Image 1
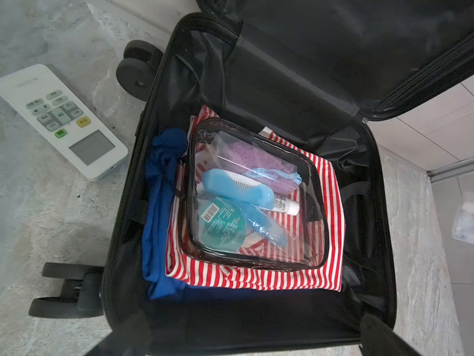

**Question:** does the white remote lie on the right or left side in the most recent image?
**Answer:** left

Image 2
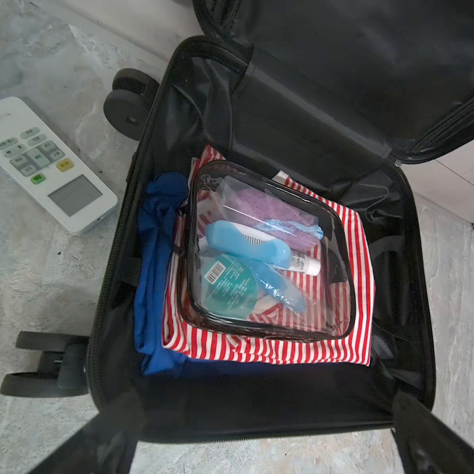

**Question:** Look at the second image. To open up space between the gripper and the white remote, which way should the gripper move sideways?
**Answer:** right

